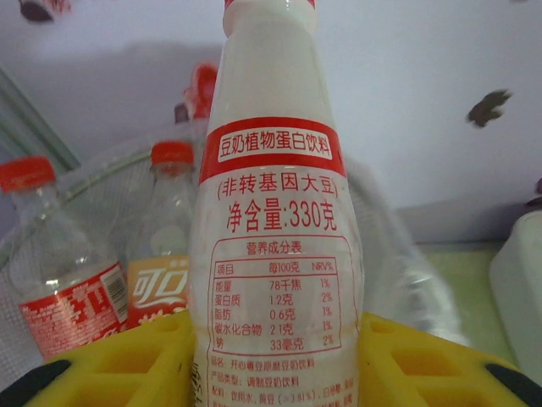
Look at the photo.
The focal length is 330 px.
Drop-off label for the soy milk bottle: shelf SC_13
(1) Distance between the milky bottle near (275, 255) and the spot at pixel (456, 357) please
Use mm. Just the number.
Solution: 43
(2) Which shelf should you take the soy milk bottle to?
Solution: Shelf SC_13
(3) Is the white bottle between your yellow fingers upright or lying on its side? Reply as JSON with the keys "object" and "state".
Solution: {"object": "white bottle", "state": "upright"}
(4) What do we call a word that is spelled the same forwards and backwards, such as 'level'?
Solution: A word that reads the same in both directions is called a palindrome.
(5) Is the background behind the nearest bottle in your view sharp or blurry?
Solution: Somewhat blurry
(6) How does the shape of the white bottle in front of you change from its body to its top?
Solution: It tapers from a wide, rounded body to a narrow neck.
